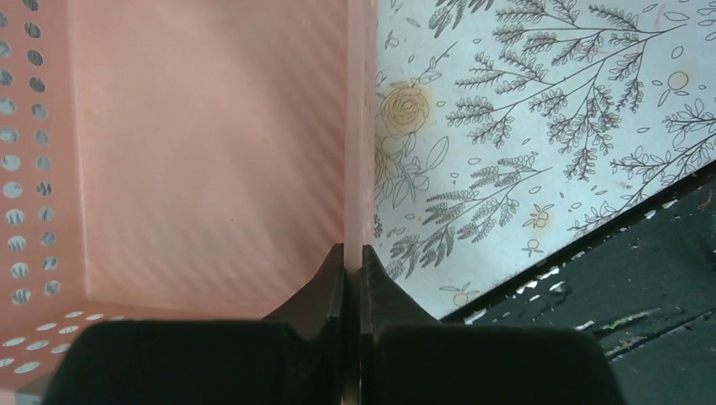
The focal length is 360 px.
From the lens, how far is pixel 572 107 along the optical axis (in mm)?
191

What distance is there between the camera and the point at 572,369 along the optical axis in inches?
1.22

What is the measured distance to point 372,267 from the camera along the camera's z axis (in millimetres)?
114

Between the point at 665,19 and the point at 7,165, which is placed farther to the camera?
the point at 7,165

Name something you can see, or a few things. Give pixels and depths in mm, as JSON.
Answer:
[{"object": "black rail", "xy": [625, 288], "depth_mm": 199}]

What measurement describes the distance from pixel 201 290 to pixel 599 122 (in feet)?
0.829

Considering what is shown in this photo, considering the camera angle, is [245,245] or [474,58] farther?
[245,245]

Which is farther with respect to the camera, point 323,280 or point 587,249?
point 587,249

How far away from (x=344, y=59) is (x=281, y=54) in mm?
37

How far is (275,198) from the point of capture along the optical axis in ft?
0.729

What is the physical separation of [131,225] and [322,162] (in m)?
0.133

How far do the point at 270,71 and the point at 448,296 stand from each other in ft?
0.553

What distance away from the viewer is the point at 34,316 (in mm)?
212

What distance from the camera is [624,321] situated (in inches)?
7.92

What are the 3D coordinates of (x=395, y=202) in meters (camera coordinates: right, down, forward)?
(0.021, -0.002, 0.212)

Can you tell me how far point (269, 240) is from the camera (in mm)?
226

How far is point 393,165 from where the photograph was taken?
8.21 inches

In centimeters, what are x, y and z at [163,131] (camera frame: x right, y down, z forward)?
(-12.2, -4.7, 22.4)
